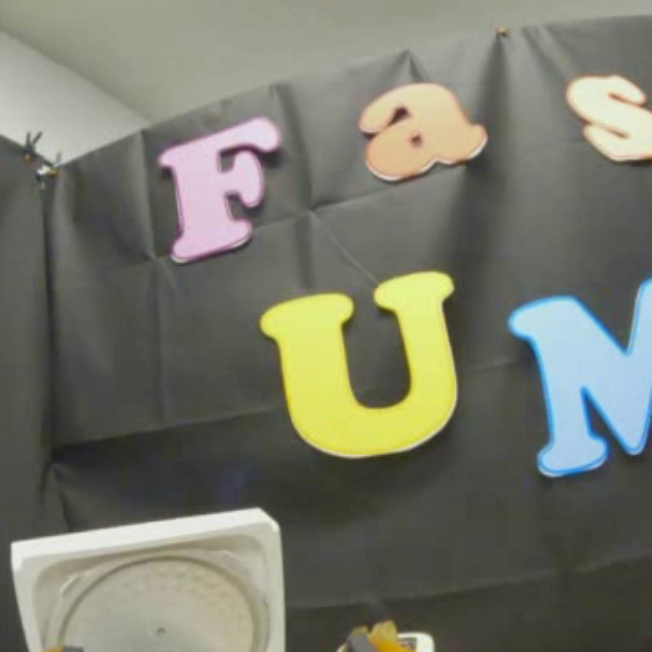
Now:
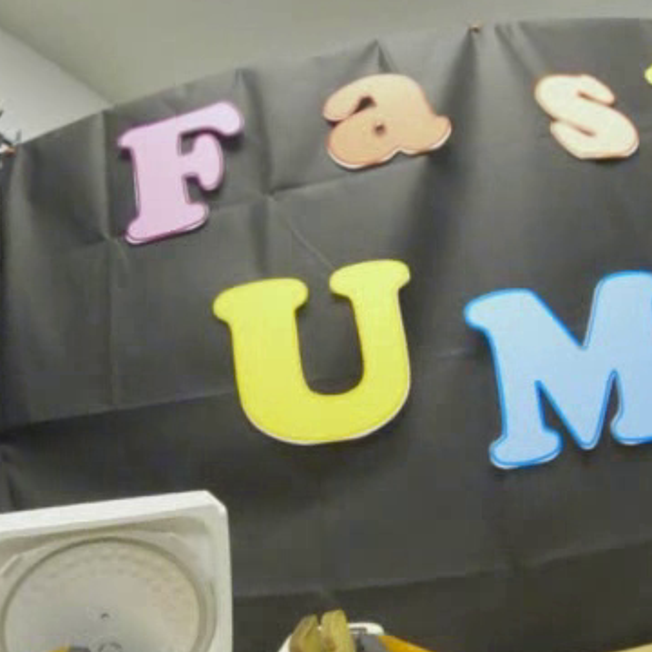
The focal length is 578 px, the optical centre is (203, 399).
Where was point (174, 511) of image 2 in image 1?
[228, 529]
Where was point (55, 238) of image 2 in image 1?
[101, 259]
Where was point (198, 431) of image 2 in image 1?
[249, 448]
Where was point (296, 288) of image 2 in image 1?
[341, 303]
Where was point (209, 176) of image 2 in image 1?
[250, 193]
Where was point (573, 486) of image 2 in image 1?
[620, 492]
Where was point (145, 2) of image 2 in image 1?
[174, 19]
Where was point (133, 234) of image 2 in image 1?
[178, 253]
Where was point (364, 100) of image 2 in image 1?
[399, 111]
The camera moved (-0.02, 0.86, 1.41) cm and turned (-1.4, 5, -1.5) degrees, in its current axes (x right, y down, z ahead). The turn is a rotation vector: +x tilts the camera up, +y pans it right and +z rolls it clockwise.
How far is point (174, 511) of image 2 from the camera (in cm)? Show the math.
Match in image 1: (228, 529)
Lens distortion: too large to triangulate
Depth by eye ≈ 51.7 cm
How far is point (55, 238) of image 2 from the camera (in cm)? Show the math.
Match in image 1: (101, 259)
Lens distortion: too large to triangulate
Depth by eye ≈ 129.7 cm
